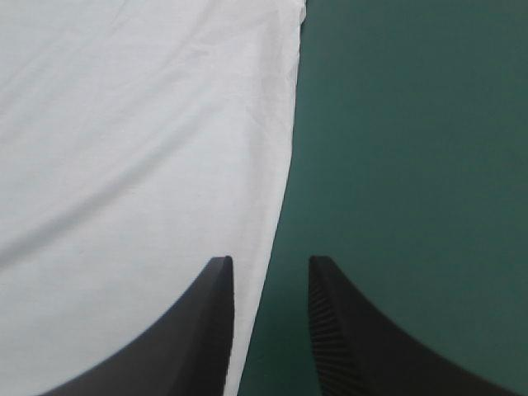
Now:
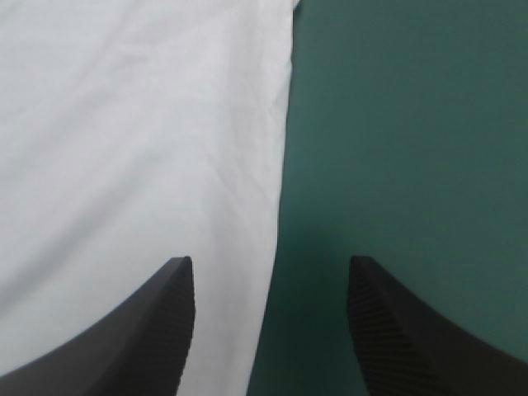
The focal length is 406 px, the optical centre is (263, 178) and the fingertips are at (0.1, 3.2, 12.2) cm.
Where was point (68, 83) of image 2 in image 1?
[157, 67]
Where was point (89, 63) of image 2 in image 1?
[171, 55]
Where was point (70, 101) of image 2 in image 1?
[157, 77]
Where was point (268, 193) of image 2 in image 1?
[286, 125]
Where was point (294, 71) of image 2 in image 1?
[301, 57]
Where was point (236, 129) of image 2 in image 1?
[265, 90]
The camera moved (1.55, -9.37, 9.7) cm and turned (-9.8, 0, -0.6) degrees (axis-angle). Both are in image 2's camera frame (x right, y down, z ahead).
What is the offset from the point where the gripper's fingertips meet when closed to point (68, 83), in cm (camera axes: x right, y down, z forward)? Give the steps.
Match in image 1: (157, 67)
Lens distortion: small
Corrected for the turn = (157, 67) rotated by (9.8, 0, 0.6) degrees = (152, -13)
Disparity in y = -13 - 83 = -96 px
Pixels from centre = -13 - 178 = -191 px
Depth = (focal length * move down - pixels from centre * move ahead) / disparity = (406 * (-9.37) - (-191) * 9.7) / (-96) = (-3804.22 - (-1852.7)) / (-96) = -1951.52 / (-96) = 20.3 cm
Right of the camera ≈ -9.6 cm
Down from the camera ≈ -4.7 cm
From the fingertips = (right, down, depth) - fingertips = (-9.6, -4.7, 20.3) - (0.1, 3.2, 12.2) = (-9.7, -7.9, 8.1) cm
Would closing now pinch that exact spot? no
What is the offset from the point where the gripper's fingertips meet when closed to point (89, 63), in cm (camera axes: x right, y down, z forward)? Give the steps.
Match in image 1: (171, 55)
Lens distortion: small
Corrected for the turn = (171, 55) rotated by (9.8, 0, 0.6) degrees = (166, -27)
Disparity in y = -27 - 63 = -90 px
Pixels from centre = -27 - 178 = -205 px
Depth = (focal length * move down - pixels from centre * move ahead) / disparity = (406 * (-9.37) - (-205) * 9.7) / (-90) = (-3804.22 - (-1988.5)) / (-90) = -1815.72 / (-90) = 20.2 cm
Right of the camera = (x - centre x) * depth / focal length = (89 - 263) * 20.2 / 406 = -8.7 cm
Down from the camera = (y - centre y) * depth / focal length = (63 - 178) * 20.2 / 406 = -5.7 cm
From the fingertips = (right, down, depth) - fingertips = (-8.7, -5.7, 20.2) - (0.1, 3.2, 12.2) = (-8.8, -8.9, 8.0) cm
Would closing now pinch that exact spot? no
